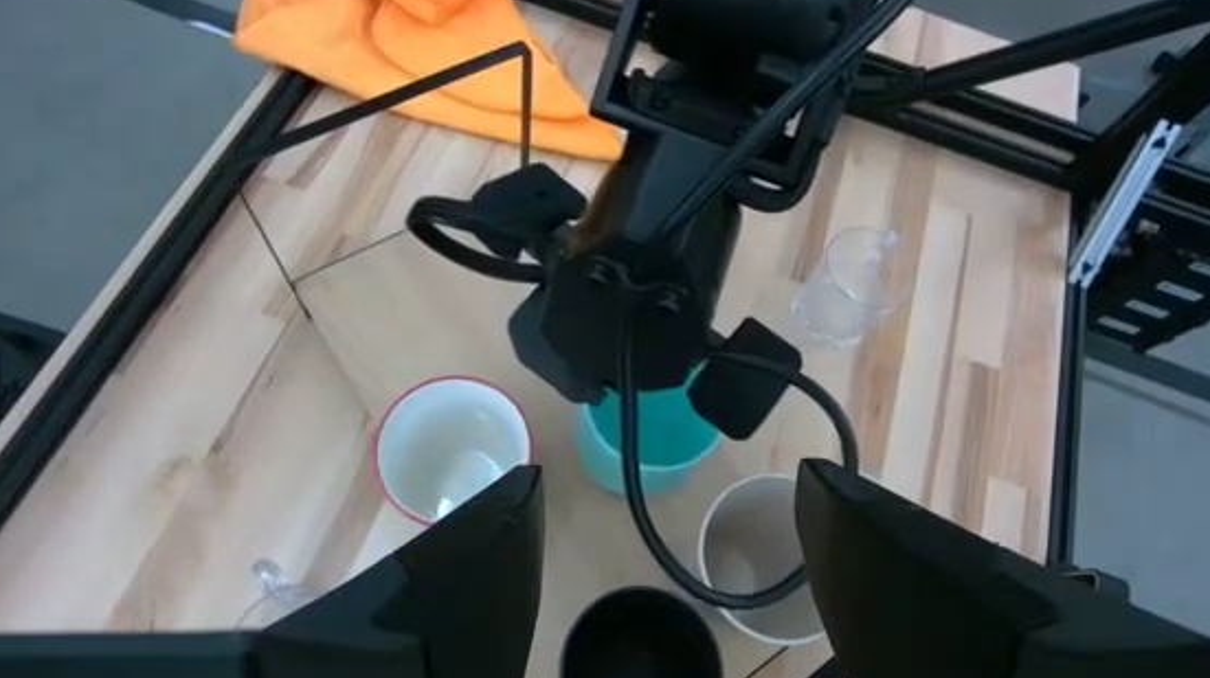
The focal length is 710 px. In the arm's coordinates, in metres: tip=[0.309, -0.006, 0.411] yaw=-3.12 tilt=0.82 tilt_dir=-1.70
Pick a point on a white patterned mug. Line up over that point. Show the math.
White patterned mug: at (451, 450)
Spot straight below the gripper: (525, 670)
Offset right in the image: about -0.057 m
Offset up in the image: about 0.124 m
Image right, in the arm's axes = (cos(yaw), sin(yaw)) = (cos(-3.12), sin(-3.12)) = (-1.000, -0.022)
Image up, in the arm's axes = (-sin(yaw), cos(yaw)) = (0.022, -1.000)
Move = offset right * image right + offset up * image up = -0.057 * (-1.000, -0.022) + 0.124 * (0.022, -1.000) = (0.060, -0.123) m
Goal = tip + move = (0.309, -0.006) + (0.060, -0.123) = (0.369, -0.129) m
Length of the move = sqrt(0.060^2 + (-0.123)^2) = 0.137 m
Lined up before the move (within 0.02 m)? 0.137 >= 0.02, so no
